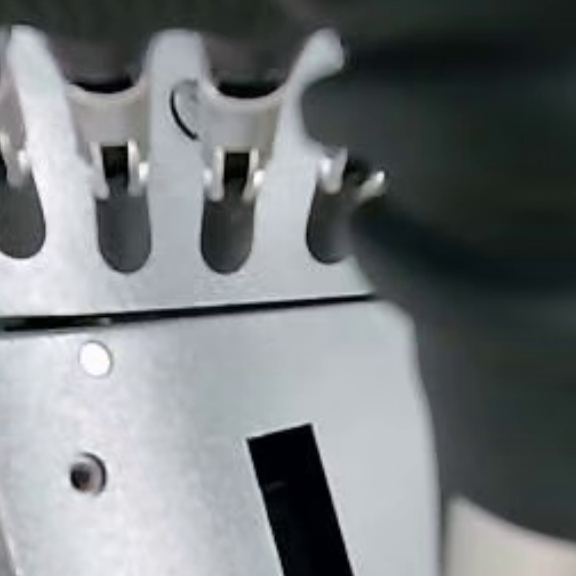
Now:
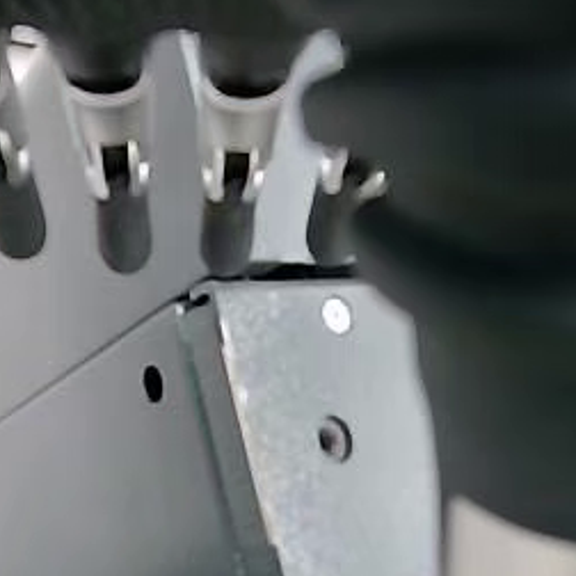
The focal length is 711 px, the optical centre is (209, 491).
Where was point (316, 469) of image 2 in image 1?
[67, 505]
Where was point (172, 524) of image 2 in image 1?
out of view
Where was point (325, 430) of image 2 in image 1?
[80, 468]
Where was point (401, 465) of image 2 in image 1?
[157, 495]
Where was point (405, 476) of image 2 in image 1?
[162, 505]
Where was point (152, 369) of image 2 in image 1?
out of view
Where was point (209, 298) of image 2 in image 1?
out of view
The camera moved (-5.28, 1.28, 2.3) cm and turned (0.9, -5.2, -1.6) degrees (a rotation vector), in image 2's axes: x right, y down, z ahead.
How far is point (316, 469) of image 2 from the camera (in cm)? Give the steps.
In image 1: (67, 505)
Lens distortion: small
Without the rotation = (67, 505) rotated by (-0.9, 5.2, 1.6) degrees = (133, 513)
Shift in x = 133 - 316 = -183 px
Pixels from centre = 133 - 209 = -76 px
Depth = (focal length × move right - pixels from centre × move ahead) / shift = (711 × (-5.28) - (-76) × 2.3) / (-183) = (-3754.08 - (-174.8)) / (-183) = -3579.28 / (-183) = 19.6 cm
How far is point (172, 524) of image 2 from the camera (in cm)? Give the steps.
In image 1: out of view, so can't triangulate
Depth ≈ 21.7 cm
